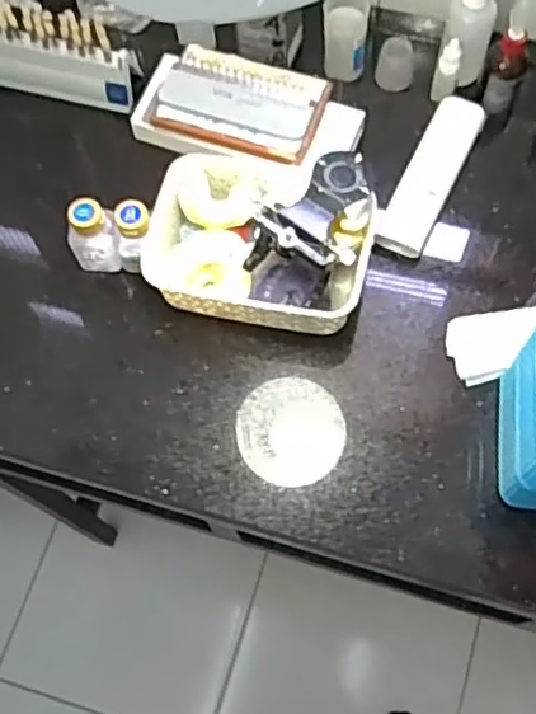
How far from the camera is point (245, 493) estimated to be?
2.106 feet

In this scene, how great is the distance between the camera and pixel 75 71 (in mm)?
792

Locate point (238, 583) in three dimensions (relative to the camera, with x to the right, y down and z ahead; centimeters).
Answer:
(-6.6, 51.0, 163.3)

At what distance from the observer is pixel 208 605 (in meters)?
1.608

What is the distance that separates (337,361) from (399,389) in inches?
2.48

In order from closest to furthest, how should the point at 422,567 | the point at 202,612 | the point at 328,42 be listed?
the point at 422,567 → the point at 328,42 → the point at 202,612

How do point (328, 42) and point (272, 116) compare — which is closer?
point (272, 116)

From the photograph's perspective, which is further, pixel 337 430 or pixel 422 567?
pixel 337 430

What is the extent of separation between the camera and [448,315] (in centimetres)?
69.5

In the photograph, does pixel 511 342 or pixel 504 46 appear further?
pixel 504 46

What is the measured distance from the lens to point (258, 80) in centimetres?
75.1

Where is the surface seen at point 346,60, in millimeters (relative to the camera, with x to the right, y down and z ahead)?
(83, -308, 817)

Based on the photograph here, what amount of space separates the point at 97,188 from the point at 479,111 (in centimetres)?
58.7

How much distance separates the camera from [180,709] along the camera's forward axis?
153.9 centimetres

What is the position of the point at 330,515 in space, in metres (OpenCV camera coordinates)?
(0.055, 0.138, 0.634)

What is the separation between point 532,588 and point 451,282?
38.7cm

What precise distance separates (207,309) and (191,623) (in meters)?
1.095

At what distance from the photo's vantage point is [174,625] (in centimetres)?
157.6

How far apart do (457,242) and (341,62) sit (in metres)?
0.629

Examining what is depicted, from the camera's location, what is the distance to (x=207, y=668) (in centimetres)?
158.3

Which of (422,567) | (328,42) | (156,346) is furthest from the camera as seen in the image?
(328,42)

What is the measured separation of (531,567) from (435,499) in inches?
11.56

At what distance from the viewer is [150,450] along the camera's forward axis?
666mm
